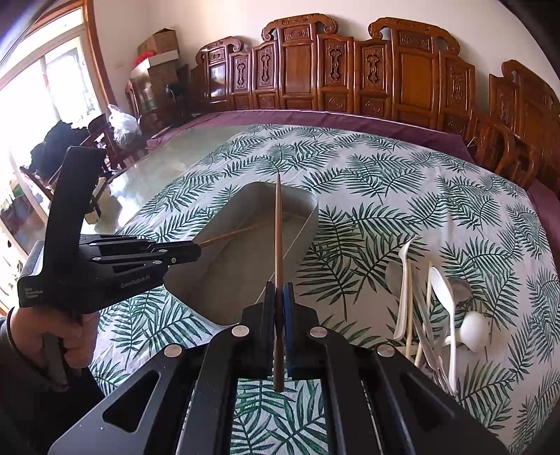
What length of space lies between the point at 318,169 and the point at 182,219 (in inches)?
11.41

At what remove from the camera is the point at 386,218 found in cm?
30.8

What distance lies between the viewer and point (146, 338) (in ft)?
0.734

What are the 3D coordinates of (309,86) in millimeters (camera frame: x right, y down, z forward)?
(184, -909, 1069)

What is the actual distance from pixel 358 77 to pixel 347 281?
1188 millimetres

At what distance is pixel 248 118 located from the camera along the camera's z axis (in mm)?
1169

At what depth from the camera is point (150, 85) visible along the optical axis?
1239mm

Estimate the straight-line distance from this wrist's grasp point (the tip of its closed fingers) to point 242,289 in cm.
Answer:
14.3

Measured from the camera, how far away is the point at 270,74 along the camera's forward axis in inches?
44.74

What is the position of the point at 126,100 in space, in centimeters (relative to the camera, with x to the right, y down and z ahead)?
(-145.0, -129.3, 134.9)

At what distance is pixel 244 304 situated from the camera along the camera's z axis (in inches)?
9.73

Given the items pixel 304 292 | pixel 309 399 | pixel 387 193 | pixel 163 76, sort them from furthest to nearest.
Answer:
pixel 163 76, pixel 387 193, pixel 304 292, pixel 309 399

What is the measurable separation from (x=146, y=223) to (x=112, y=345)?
262mm

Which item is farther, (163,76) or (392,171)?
(163,76)

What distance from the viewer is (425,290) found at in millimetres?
217

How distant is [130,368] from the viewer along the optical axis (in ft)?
0.632

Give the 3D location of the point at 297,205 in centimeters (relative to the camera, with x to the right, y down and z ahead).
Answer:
(2.8, -4.5, 31.7)

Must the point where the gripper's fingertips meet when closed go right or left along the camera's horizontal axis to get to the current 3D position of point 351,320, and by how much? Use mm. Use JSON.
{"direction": "right", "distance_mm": 79}

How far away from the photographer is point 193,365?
0.067 meters

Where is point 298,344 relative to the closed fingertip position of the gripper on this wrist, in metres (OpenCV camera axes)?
(0.006, 0.005, -0.053)

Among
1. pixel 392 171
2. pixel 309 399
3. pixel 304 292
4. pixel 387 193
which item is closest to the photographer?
pixel 309 399

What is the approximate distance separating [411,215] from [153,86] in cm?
200.8

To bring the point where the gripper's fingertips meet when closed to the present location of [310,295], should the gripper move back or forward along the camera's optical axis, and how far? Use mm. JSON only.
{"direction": "forward", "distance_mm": 115}

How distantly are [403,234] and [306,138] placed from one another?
392 mm

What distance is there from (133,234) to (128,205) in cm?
15.8

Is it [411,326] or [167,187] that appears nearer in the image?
[411,326]

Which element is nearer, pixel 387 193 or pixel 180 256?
pixel 180 256
